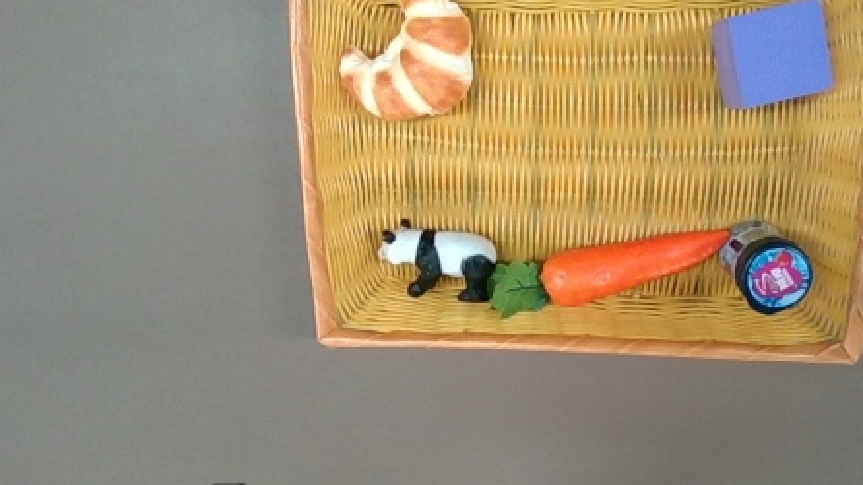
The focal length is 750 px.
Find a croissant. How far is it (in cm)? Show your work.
Location: (423, 74)
Edge pixels: (374, 113), (458, 6)
Size in pixels = √((458 - 374)² + (113 - 6)²) = 136 px
Actual size ≈ 9.6 cm
Depth = focal length · actual size / size in pixels = 750 · 9.6 / 136 = 52.9 cm
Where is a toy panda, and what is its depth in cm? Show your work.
Location: (458, 255)
Edge pixels: (379, 251), (491, 274)
Size in pixels = √((491 - 379)² + (274 - 251)²) = 114 px
Actual size ≈ 8.8 cm
Depth = focal length · actual size / size in pixels = 750 · 8.8 / 114 = 57.9 cm
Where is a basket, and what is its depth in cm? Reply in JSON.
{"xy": [592, 134], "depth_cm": 57.1}
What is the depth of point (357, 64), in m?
0.541
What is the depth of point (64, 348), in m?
0.636
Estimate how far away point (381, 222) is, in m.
0.596
